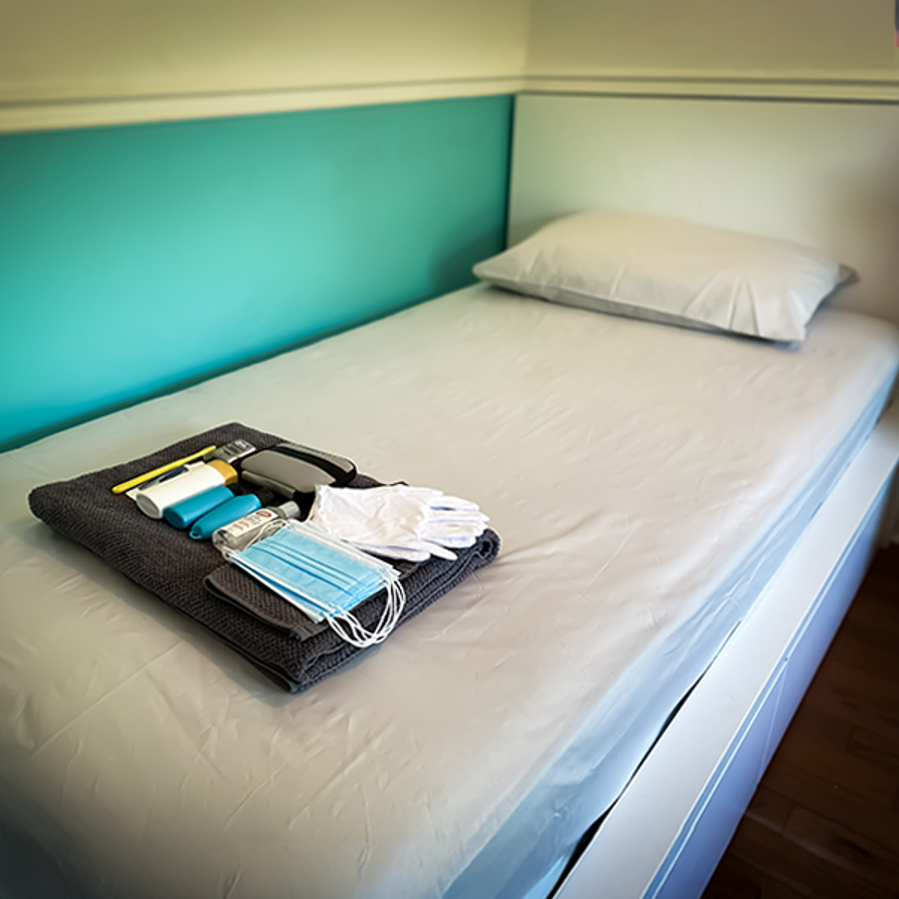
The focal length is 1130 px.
1. What depth does the camera see the white tube at?
roughly 1.44 meters
2. What depth does the camera see the yellow toothbrush at?
roughly 1.52 meters
3. What depth does the camera see the blue surgical mask at pixel (324, 579) at?
roughly 1.27 meters
4. What depth does the camera see the white disposable glove at pixel (399, 520) at?
roughly 1.36 meters
5. What depth does the camera see the pillow at?
roughly 2.12 meters
